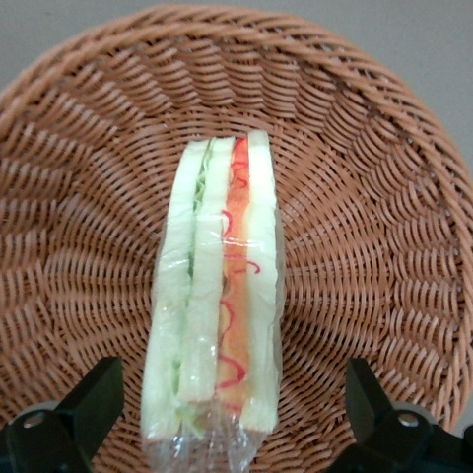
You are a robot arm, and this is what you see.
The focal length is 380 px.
| lateral correction for the basket near 381,227 | right |
| lateral and vertical gripper move to the sandwich near 216,306 | left by 7mm; up by 30mm |
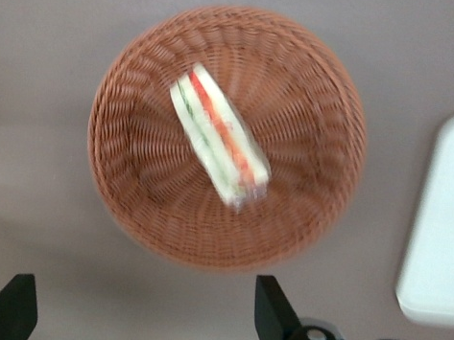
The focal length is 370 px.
| lateral correction for the cream tray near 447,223 | right |
| lateral and vertical gripper move to the sandwich | right by 53mm; up by 42mm |
